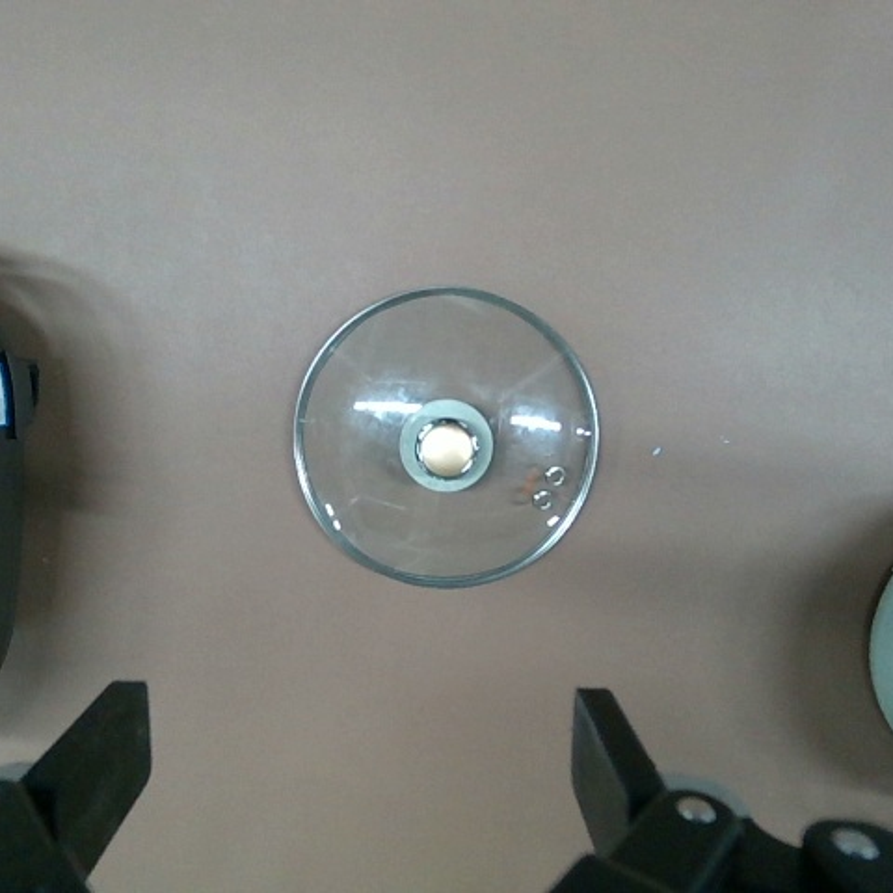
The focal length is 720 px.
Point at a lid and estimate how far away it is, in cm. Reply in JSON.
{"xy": [449, 423], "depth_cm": 52.3}
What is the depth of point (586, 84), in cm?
54.0
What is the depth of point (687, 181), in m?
0.546
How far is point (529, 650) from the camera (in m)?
0.600
